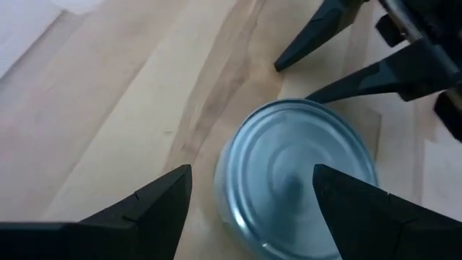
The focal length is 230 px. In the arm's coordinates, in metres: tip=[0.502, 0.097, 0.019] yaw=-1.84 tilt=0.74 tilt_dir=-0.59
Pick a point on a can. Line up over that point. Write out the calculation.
Can: at (292, 136)
Going straight down, the gripper lands at: (254, 173)
Offset right in the picture ≈ 0.021 m
Offset up in the picture ≈ 0.019 m
Picture right, in the arm's axes = (cos(yaw), sin(yaw)) = (cos(-1.84), sin(-1.84)) = (-0.266, -0.964)
Picture up, in the arm's axes = (-sin(yaw), cos(yaw)) = (0.964, -0.266)
Move = offset right × picture right + offset up × picture up = 0.021 × (-0.266, -0.964) + 0.019 × (0.964, -0.266) = (0.013, -0.025) m
Goal = tip + move = (0.502, 0.097) + (0.013, -0.025) = (0.515, 0.072) m
Distance to move = √(0.013² + (-0.025)²) = 0.028 m
Lined up already (within 0.02 m)? 0.028 ≥ 0.02, so no
